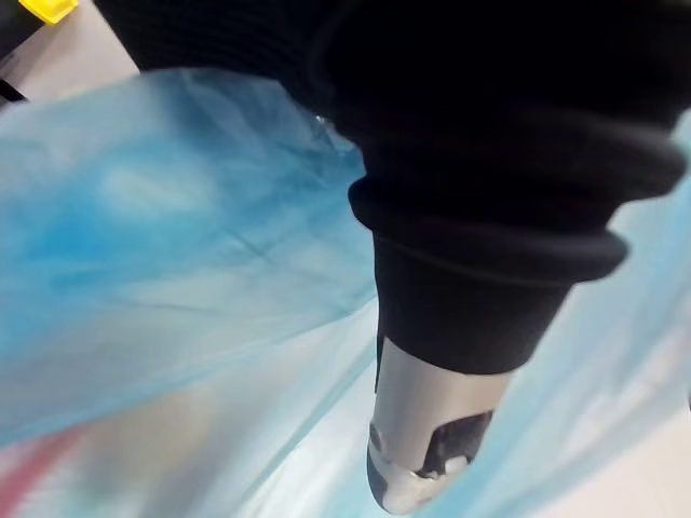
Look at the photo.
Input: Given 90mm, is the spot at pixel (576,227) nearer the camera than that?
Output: Yes
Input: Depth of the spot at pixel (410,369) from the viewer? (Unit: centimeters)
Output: Approx. 8cm
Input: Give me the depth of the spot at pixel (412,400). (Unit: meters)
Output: Approx. 0.09m
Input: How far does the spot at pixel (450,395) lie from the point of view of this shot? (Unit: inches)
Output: Approx. 3in
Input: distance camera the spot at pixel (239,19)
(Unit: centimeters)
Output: Approx. 11cm
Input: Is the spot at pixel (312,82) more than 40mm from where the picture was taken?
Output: Yes
